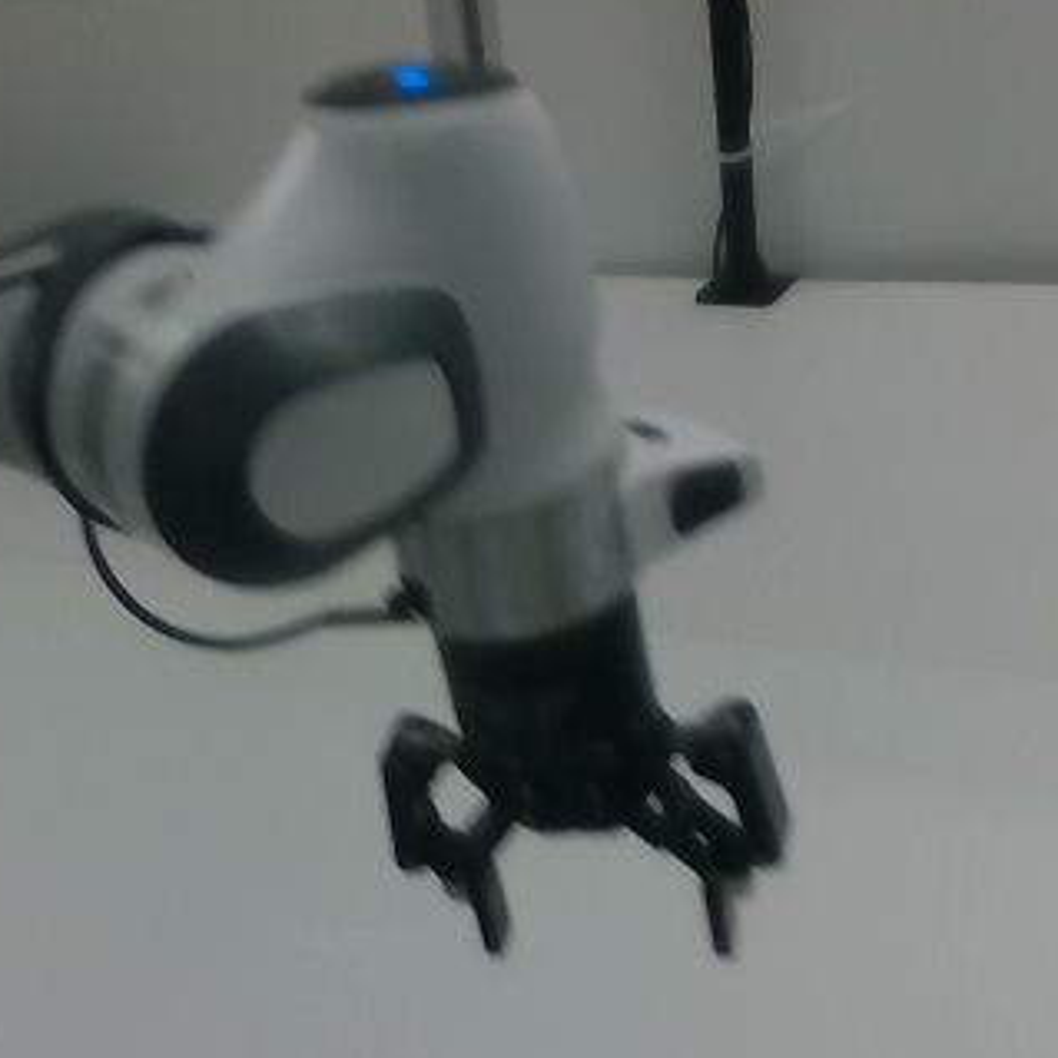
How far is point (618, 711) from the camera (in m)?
0.706
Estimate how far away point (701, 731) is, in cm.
72.3
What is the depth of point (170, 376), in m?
0.580
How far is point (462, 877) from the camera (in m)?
0.785
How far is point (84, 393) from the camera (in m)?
0.615
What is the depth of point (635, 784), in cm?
73.6
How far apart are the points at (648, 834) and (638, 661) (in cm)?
7.0
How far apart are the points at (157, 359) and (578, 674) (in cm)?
19.5
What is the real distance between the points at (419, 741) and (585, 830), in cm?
7.1
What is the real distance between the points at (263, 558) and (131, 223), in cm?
14.8
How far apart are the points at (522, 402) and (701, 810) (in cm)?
19.9
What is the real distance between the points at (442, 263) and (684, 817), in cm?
24.4
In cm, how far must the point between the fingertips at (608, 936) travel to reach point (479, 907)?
5.3
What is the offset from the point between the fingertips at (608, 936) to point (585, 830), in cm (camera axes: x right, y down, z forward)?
-1.5, -4.5, -4.1
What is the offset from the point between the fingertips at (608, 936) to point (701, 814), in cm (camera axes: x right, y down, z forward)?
2.9, -5.1, -3.9
